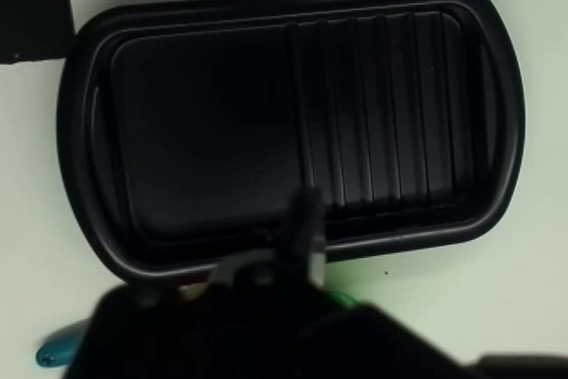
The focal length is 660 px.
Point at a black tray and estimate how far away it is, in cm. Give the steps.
Position in the image: (343, 91)
Endpoints: (59, 152), (523, 113)
Span in the image = sqrt((523 - 59)^2 + (152 - 113)^2) = 466 px
Real span ≈ 26.2 cm
Depth = focal length * real span / span in the image = 660 * 26.2 / 466 = 37.1 cm
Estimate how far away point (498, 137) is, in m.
0.398
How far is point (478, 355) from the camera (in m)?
0.430
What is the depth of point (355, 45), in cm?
38.7
